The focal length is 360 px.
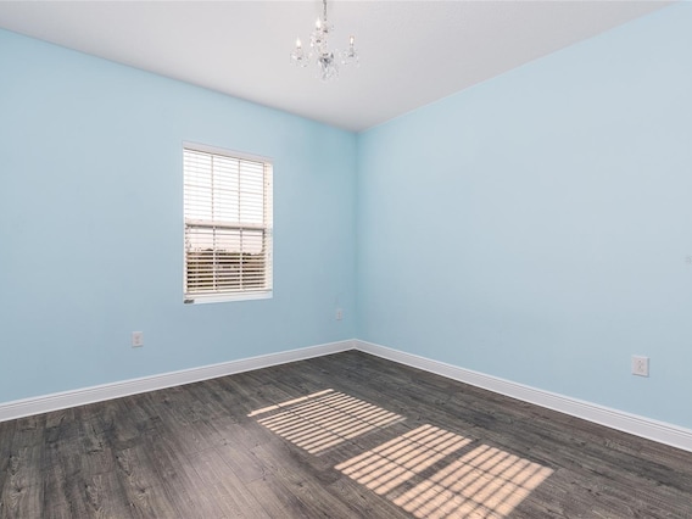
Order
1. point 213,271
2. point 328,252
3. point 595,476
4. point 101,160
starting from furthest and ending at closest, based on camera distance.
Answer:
point 328,252 → point 213,271 → point 101,160 → point 595,476

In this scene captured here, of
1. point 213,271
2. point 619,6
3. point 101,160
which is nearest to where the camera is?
point 619,6

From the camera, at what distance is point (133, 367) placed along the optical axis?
2929 millimetres

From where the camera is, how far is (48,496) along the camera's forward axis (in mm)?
1692

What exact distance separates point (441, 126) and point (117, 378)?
361 centimetres

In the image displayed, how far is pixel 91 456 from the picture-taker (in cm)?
203

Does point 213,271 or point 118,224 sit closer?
point 118,224

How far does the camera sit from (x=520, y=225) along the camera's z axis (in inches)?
116

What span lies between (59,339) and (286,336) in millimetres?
1947

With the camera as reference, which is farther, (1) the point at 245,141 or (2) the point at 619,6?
(1) the point at 245,141

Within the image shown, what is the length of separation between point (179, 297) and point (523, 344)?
2913 millimetres

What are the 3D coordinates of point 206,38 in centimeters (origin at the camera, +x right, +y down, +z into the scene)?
(-98, -156, 253)

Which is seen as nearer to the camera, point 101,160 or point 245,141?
point 101,160

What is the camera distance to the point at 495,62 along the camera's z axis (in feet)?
9.41

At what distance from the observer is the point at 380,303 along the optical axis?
4.17m

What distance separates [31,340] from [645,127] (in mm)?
4360

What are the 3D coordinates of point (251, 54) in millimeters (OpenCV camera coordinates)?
(-714, -1548, 2716)

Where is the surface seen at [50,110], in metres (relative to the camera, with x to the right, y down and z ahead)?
(-2.15, -1.08, 2.58)

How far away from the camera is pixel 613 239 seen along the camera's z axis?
2460 mm

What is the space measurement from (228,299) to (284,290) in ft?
1.97

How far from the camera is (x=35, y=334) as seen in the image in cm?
253

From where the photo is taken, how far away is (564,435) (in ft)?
7.64

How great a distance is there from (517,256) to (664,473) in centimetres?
156
